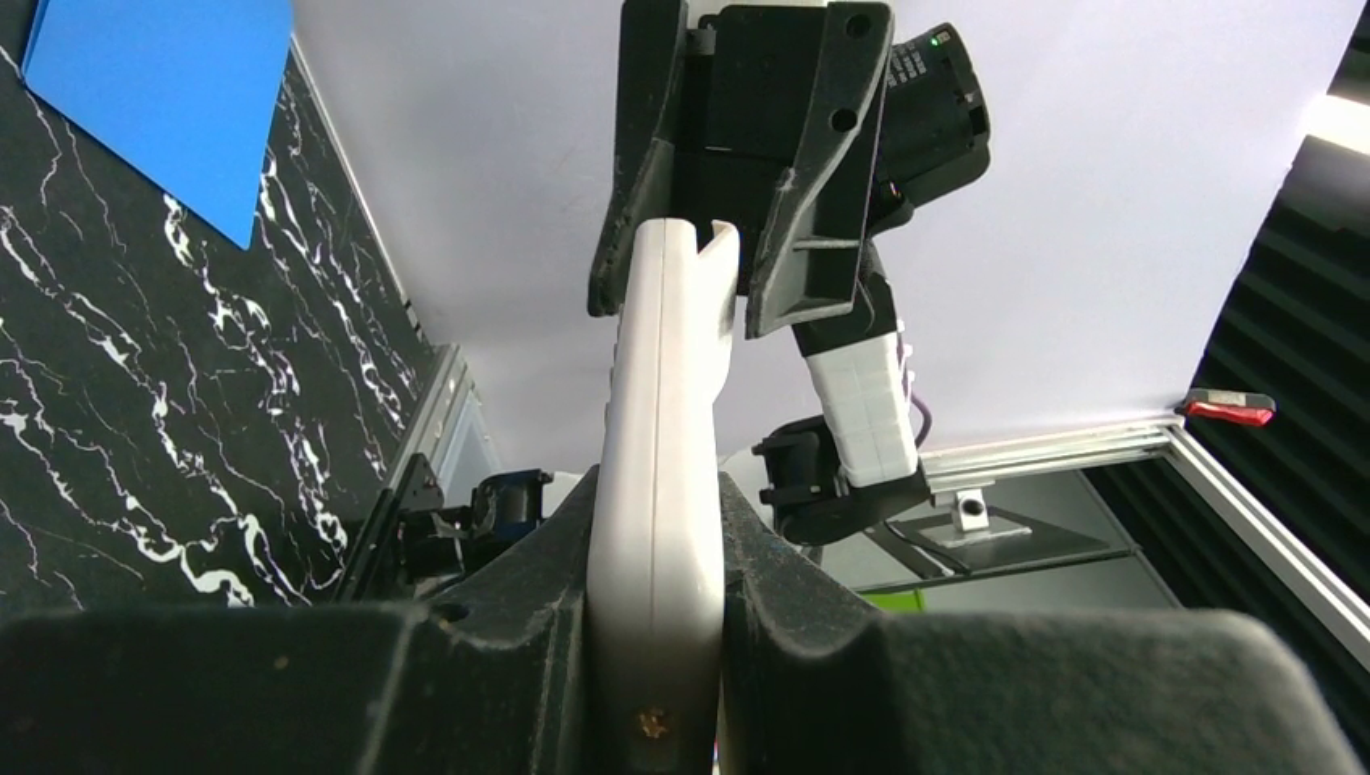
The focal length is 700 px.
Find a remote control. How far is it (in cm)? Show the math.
Pixel: (655, 438)
Edges: (595, 492), (719, 499)
Size in pixels = √((719 - 595)² + (499 - 492)²) = 124 px
True size ≈ 1.6 cm
Distance from the camera = focal length × true size / size in pixels = 700 × 1.6 / 124 = 9.0 cm
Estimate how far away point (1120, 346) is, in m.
0.873
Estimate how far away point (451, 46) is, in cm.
64.7
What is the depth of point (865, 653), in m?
0.041
